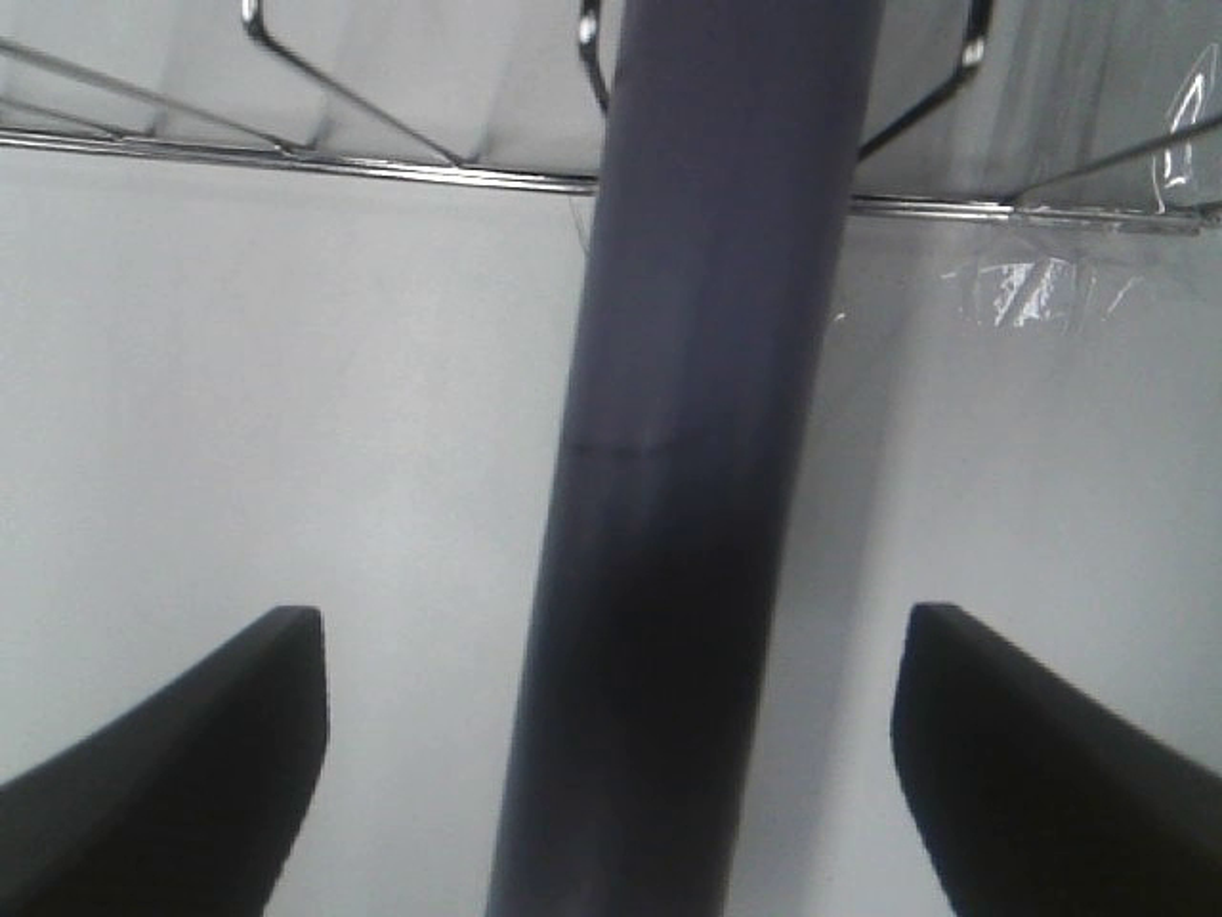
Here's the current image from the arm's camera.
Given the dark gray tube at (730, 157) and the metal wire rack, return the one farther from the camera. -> the metal wire rack
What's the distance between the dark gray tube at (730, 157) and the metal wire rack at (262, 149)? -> ~14.3 centimetres
